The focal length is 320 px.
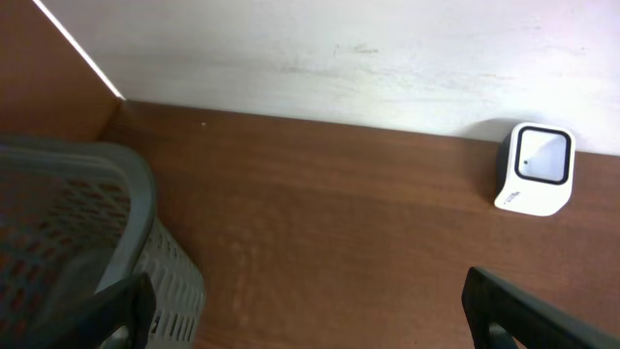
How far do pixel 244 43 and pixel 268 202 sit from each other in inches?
10.46

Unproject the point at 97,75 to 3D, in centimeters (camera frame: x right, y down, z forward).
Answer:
(-43.5, -20.4, 63.6)

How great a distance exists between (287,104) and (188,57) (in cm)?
19.5

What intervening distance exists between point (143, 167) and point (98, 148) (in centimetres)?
5.6

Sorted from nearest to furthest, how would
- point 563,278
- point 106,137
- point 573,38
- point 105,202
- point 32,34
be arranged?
point 105,202 < point 573,38 < point 563,278 < point 32,34 < point 106,137

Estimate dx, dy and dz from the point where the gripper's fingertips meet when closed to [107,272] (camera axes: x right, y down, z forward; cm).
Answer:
(-13.8, 3.3, 11.7)

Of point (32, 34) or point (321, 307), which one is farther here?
point (32, 34)

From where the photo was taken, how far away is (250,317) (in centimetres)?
45.4

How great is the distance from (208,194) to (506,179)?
48.9cm

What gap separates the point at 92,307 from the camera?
7.0 cm

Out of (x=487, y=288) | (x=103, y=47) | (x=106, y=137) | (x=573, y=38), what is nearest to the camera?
(x=487, y=288)

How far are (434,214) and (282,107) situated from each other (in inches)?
13.59

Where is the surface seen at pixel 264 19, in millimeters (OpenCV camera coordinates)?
(-68, -231, 465)

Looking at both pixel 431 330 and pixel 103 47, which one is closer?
pixel 431 330

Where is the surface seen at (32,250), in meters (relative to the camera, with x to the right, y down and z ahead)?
(-0.374, 0.101, 0.418)

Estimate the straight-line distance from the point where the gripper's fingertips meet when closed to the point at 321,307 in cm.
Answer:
39.4

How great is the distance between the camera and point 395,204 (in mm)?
532

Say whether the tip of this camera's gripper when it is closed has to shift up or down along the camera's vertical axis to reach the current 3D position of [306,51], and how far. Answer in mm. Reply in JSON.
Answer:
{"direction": "up", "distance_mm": 229}

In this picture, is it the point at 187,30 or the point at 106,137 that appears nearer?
the point at 187,30

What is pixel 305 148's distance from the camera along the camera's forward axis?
600mm

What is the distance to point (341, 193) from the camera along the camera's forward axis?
548 millimetres

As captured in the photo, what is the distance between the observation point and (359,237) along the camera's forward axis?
50.6cm

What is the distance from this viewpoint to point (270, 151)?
0.601 meters

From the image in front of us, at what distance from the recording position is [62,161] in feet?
0.913

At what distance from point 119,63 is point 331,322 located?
607 mm

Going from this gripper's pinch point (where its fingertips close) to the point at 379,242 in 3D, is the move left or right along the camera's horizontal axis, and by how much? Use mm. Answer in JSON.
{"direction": "right", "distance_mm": 110}

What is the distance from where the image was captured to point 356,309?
0.451m
